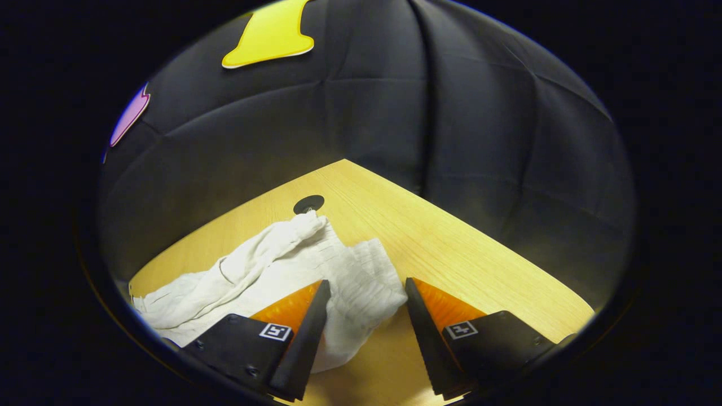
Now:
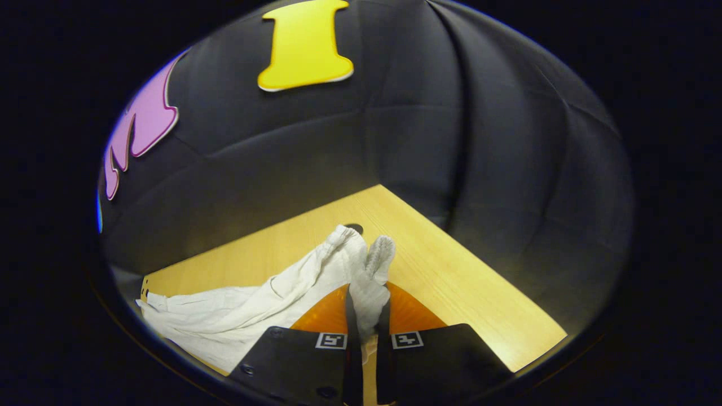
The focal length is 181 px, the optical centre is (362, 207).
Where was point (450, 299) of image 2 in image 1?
[435, 268]
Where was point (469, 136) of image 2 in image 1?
[436, 107]
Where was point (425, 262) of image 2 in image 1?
[396, 227]
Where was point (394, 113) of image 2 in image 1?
[355, 85]
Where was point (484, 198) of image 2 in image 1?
[457, 170]
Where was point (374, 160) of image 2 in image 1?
[336, 133]
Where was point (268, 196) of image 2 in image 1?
[226, 175]
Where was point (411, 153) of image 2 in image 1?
[375, 125]
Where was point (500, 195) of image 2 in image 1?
[473, 165]
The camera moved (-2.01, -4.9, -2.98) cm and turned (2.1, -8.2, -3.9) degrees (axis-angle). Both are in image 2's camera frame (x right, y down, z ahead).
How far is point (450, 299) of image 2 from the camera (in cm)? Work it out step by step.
In image 1: (435, 268)
Lens distortion: too large to triangulate
Depth by eye ≈ 17.4 cm
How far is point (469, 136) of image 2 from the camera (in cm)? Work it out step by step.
In image 1: (436, 107)
Lens distortion: too large to triangulate
Depth by eye ≈ 36.8 cm
